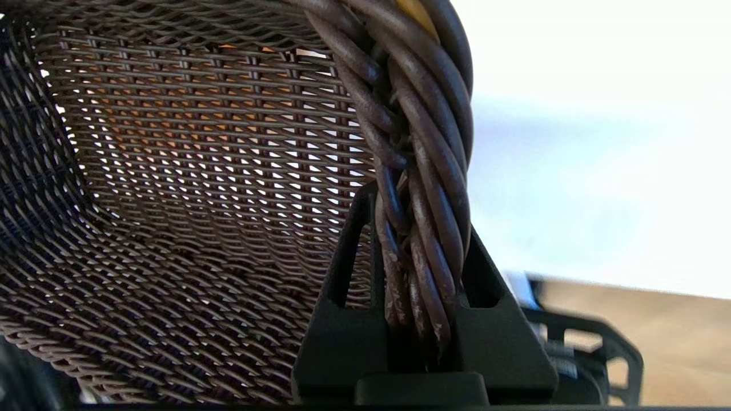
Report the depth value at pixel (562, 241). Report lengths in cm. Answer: 35.0 centimeters
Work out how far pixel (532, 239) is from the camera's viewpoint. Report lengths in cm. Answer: 36.3 centimeters
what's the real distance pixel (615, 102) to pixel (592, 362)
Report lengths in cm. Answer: 23.4 centimeters
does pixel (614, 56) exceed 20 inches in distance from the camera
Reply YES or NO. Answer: NO
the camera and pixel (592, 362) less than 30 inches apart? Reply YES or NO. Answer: YES
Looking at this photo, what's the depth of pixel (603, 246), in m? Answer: 0.335 meters
